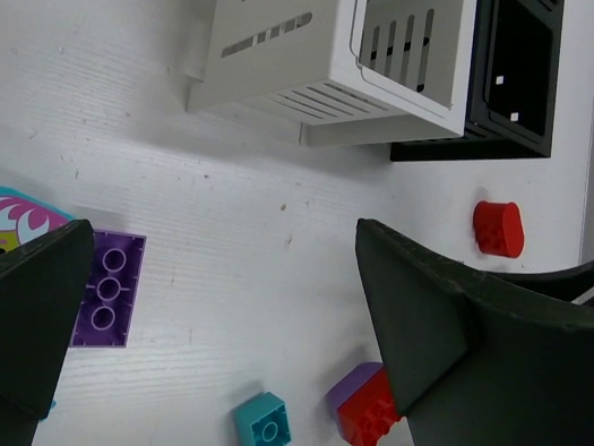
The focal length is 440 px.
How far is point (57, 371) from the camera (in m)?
0.123
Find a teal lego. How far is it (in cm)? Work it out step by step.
Location: (266, 422)
Edge pixels: (235, 424), (288, 417)
Apparent size = sqrt((288 - 235)^2 + (424 - 417)^2) = 53 px
Actual size: about 3.8 cm
Distance = focal length * actual size / apparent size = 440 * 3.8 / 53 = 31.5 cm
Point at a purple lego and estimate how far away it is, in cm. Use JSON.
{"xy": [109, 286], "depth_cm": 24.9}
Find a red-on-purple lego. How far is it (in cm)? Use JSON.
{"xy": [368, 410], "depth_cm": 34.1}
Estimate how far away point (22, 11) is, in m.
0.237
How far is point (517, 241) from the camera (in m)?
0.474
